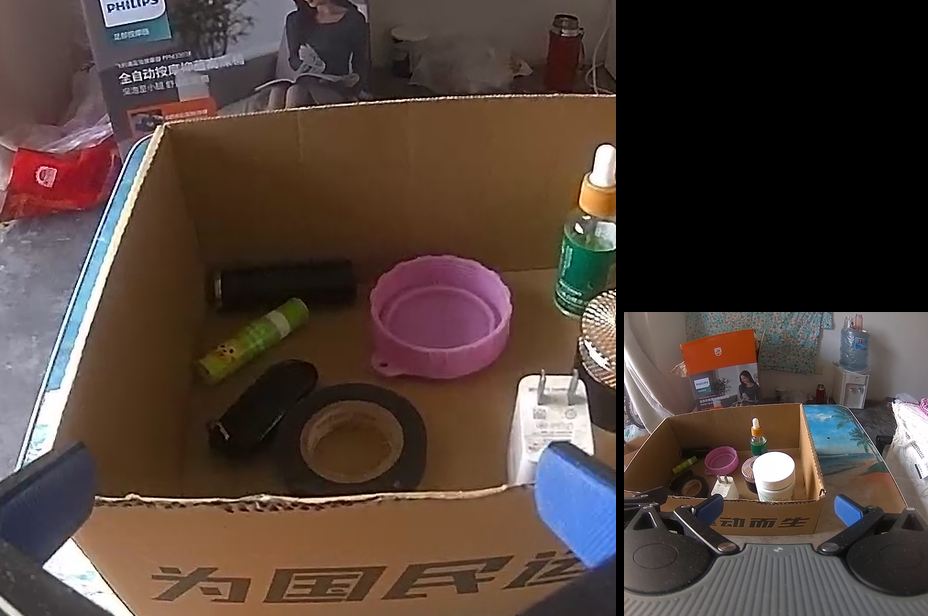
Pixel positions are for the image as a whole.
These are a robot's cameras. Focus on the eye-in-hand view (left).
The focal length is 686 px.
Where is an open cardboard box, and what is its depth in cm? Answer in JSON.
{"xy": [311, 567], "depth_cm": 19.7}
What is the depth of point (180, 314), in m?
0.338
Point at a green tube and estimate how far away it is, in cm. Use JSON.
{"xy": [253, 339], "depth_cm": 36.0}
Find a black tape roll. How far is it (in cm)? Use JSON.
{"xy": [352, 438], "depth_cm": 31.6}
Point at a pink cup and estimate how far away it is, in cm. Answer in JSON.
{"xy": [441, 321], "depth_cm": 36.8}
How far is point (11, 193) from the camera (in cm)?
128.8
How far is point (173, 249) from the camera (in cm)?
33.3
